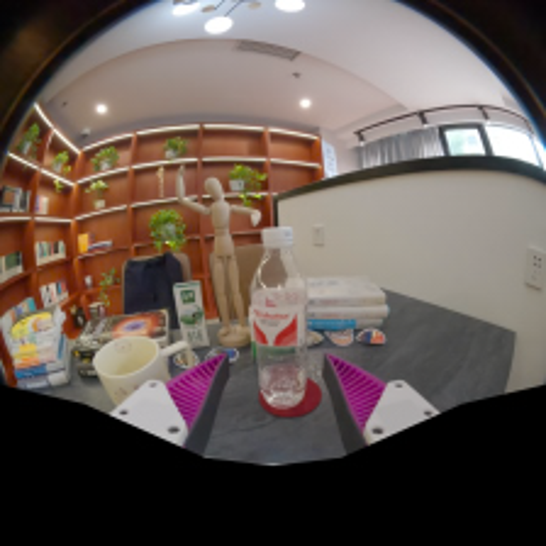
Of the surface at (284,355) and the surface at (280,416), the surface at (280,416) is lower.
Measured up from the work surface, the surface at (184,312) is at 81 mm.
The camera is 230 mm above the work surface.
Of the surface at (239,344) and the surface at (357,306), the surface at (357,306) is higher.
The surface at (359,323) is 19 mm above the work surface.
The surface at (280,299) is 159 mm above the work surface.
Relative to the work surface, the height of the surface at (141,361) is 82 mm.
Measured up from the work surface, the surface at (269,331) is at 127 mm.
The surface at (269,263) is 191 mm above the work surface.
